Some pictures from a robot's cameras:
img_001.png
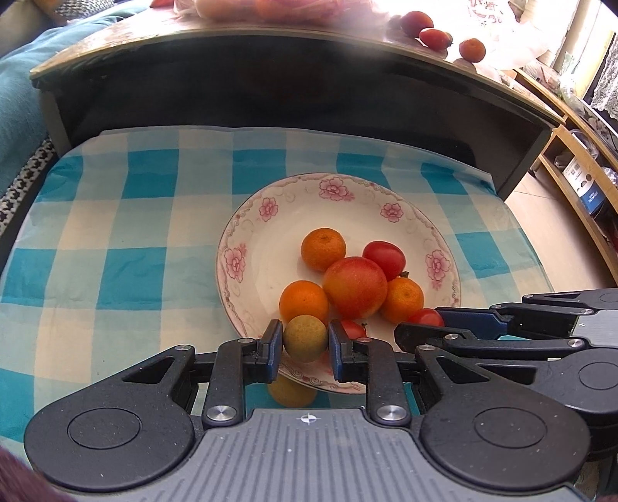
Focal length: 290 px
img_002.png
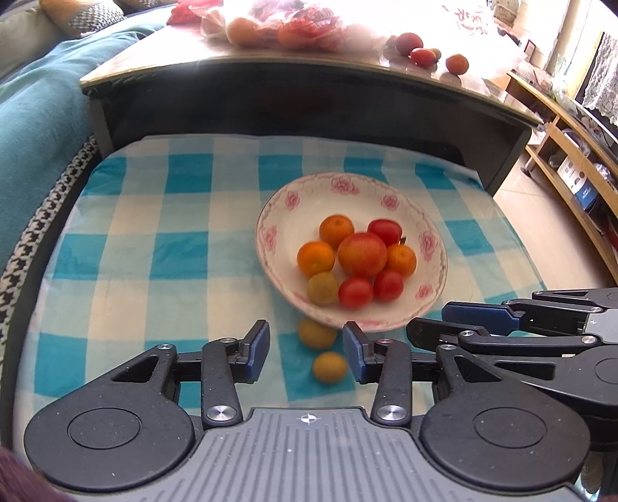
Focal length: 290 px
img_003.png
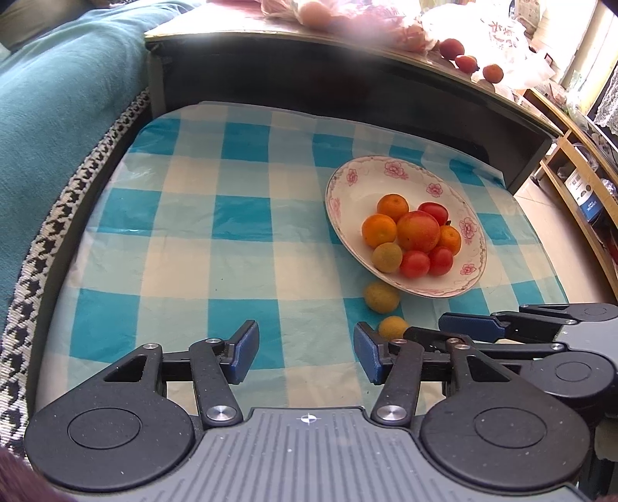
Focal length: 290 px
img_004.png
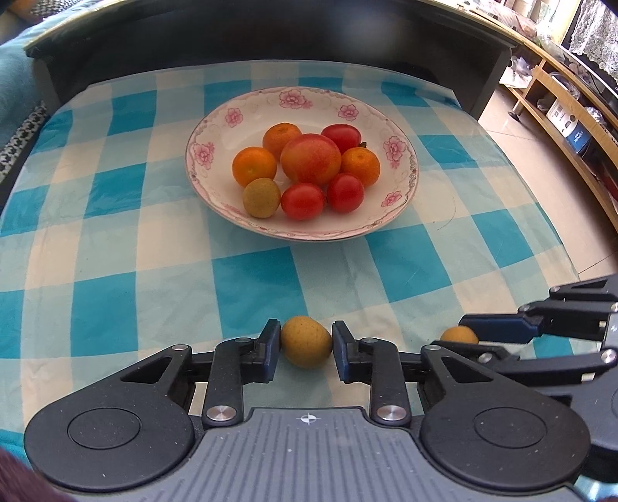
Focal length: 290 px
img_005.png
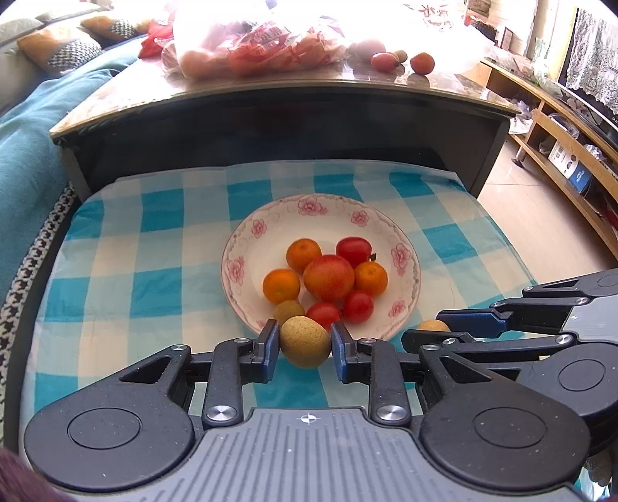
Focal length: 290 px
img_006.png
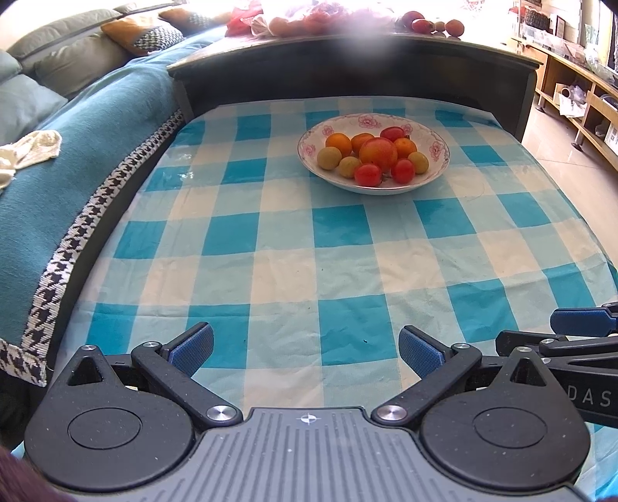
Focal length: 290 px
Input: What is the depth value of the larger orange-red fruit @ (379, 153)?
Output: Estimated at 0.297 meters.
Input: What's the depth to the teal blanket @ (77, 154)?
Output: Depth: 0.237 meters.
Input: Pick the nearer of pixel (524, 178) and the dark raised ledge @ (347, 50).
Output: The nearer one is pixel (524, 178).
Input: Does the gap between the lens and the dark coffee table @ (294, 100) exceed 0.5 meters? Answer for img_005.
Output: no
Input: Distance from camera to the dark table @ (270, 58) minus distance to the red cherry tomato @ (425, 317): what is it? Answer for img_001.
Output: Something like 0.034 meters.
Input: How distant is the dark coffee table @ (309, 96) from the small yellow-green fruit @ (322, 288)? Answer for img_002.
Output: My estimate is 0.219 meters.
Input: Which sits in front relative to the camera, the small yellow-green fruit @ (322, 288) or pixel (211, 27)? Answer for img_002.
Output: The small yellow-green fruit @ (322, 288) is in front.
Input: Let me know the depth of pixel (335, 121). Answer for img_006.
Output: That's 0.372 meters.
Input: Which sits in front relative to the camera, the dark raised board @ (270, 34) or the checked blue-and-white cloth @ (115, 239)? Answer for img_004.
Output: It's the checked blue-and-white cloth.
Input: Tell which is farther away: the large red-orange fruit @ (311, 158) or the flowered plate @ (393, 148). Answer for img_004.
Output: Probably the flowered plate.
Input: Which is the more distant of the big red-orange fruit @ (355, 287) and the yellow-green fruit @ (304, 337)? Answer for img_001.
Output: Farther: the big red-orange fruit
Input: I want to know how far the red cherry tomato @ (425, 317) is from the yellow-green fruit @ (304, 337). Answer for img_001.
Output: 0.078 meters or so.
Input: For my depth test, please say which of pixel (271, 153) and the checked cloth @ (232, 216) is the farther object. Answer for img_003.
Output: That would be pixel (271, 153).
